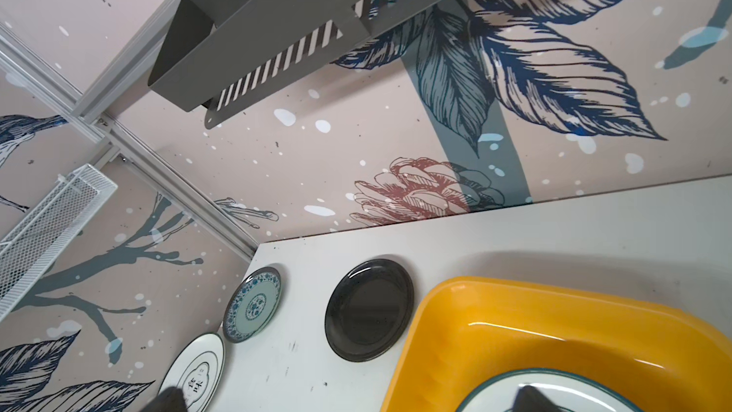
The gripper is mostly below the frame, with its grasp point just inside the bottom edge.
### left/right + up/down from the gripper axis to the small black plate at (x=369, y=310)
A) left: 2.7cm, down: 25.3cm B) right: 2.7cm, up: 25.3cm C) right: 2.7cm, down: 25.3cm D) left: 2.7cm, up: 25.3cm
C

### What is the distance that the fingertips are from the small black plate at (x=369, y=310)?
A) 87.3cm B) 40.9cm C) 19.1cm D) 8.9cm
B

